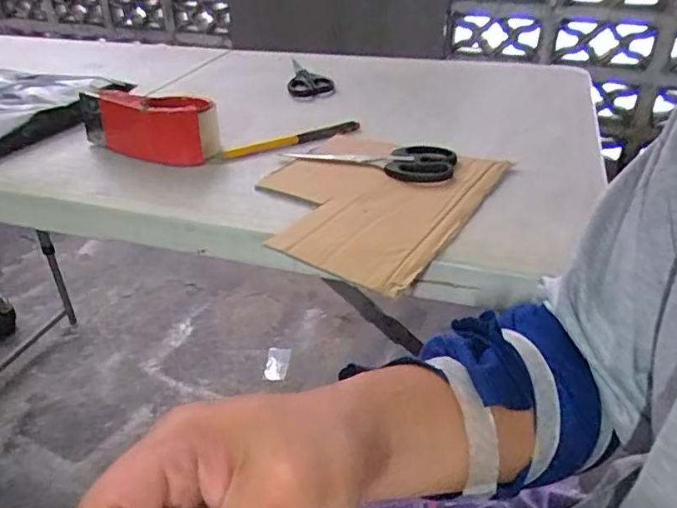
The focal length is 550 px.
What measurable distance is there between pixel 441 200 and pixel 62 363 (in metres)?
1.357

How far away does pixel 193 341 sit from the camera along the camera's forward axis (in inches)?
60.60

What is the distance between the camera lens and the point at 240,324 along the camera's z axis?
159.8 centimetres

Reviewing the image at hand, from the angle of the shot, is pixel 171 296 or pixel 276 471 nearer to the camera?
pixel 276 471

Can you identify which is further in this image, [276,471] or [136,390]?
[136,390]

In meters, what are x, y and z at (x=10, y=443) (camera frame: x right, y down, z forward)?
(-0.755, 0.436, 1.245)

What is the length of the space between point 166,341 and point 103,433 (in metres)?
0.344

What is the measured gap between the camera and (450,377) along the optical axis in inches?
11.62

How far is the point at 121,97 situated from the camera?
1.954 ft

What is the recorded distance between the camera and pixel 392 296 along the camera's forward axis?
15.14 inches

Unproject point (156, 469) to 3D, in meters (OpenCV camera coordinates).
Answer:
(-0.064, 0.076, 0.192)

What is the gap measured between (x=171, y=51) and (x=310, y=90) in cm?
44.1

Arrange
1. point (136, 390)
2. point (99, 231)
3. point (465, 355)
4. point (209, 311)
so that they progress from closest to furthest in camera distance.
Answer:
point (465, 355), point (99, 231), point (136, 390), point (209, 311)

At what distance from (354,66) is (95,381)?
1047mm

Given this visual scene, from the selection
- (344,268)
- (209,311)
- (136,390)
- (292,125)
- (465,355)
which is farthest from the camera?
(209,311)

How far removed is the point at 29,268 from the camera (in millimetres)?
1898

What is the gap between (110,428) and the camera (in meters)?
1.283

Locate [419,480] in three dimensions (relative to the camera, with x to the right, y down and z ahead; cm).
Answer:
(4.1, 11.4, 27.7)

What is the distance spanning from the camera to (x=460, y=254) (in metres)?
0.423

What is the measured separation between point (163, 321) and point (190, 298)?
11.1 cm

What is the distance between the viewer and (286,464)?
0.654ft

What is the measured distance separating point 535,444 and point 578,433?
0.040 metres

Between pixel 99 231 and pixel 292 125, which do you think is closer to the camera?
pixel 99 231
